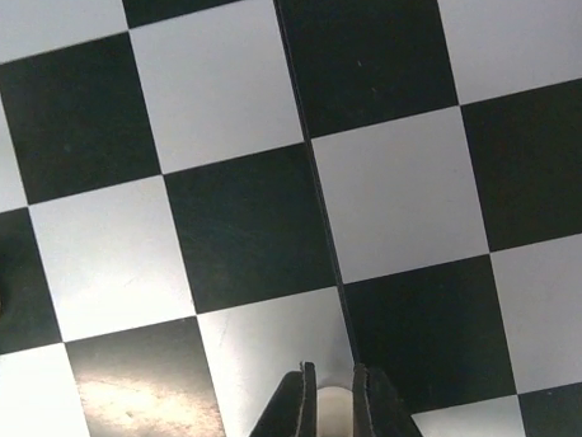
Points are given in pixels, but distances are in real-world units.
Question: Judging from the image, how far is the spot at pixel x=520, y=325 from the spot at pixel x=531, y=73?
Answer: 0.053 metres

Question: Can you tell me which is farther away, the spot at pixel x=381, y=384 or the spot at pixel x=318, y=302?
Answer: the spot at pixel x=318, y=302

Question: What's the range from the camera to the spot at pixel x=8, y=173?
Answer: 0.113 metres

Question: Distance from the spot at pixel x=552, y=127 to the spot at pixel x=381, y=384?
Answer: 0.063 metres

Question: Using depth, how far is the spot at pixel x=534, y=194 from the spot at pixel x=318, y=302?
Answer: 0.051 metres

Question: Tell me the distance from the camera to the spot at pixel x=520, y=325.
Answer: 0.102 metres

